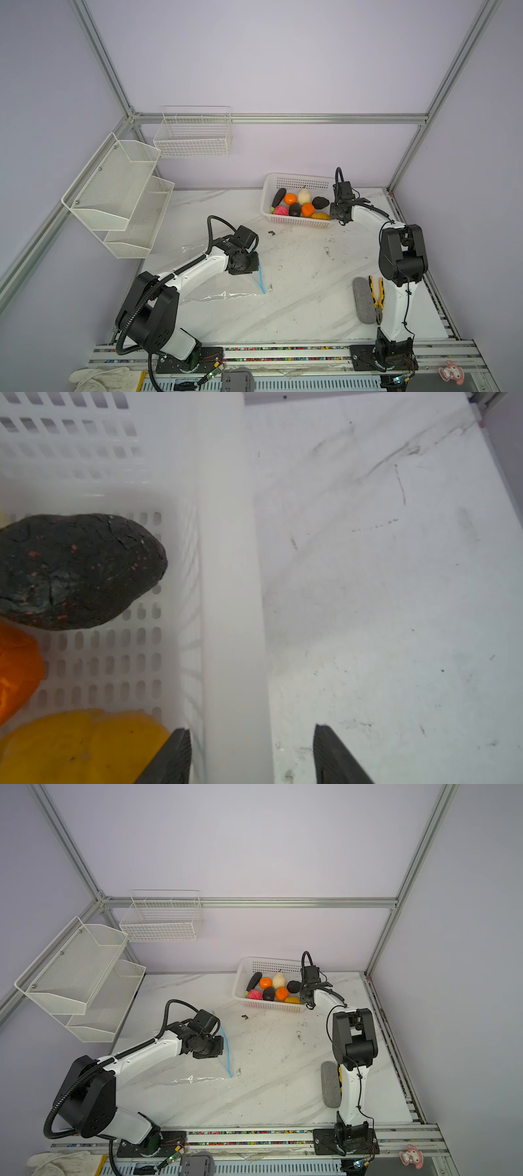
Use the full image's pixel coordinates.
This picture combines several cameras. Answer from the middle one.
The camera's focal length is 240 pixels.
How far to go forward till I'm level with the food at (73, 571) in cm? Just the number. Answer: 3.7
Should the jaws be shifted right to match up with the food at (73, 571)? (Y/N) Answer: N
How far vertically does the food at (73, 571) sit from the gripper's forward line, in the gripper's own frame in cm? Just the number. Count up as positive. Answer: 5.1
